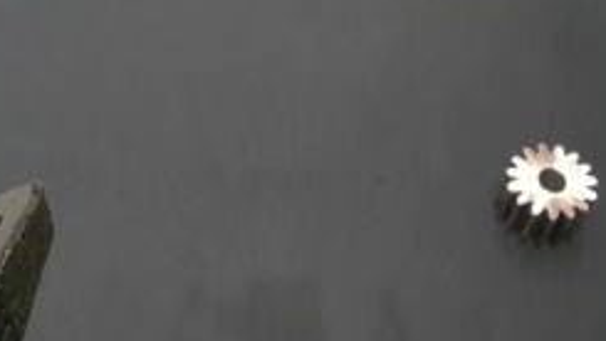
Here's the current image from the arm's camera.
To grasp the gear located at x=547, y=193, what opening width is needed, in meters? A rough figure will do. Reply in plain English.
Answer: Close to 0.05 m.
